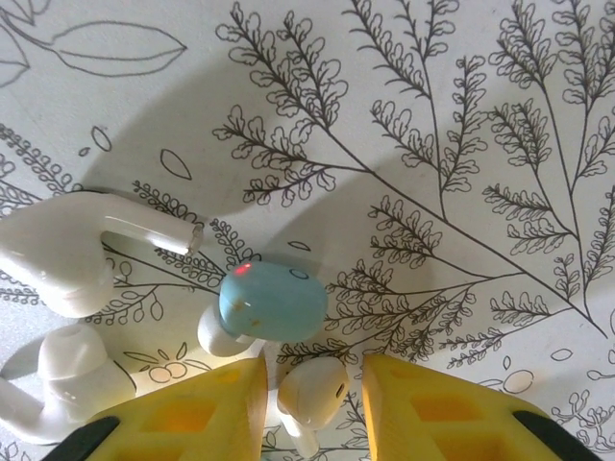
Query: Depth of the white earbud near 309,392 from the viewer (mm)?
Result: 85 mm.
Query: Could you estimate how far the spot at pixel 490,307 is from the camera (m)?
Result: The camera is 0.093 m from the spot at pixel 490,307.
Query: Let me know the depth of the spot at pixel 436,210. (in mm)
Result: About 81 mm from the camera.
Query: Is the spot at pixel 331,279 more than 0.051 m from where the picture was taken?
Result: yes
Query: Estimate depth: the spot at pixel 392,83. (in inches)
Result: About 2.7 in from the camera.
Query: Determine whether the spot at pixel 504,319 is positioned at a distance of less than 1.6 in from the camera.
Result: no
